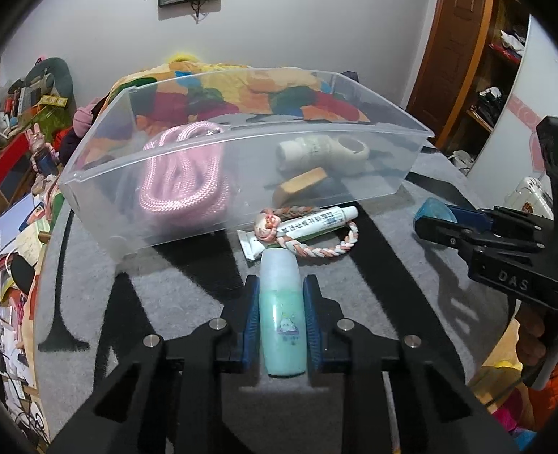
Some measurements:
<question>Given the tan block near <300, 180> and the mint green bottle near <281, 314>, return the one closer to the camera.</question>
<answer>The mint green bottle</answer>
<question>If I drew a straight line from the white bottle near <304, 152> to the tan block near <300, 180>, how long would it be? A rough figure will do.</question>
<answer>~2 cm</answer>
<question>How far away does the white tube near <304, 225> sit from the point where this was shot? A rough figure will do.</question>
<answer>~14 cm</answer>
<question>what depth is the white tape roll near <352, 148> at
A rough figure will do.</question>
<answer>~13 cm</answer>
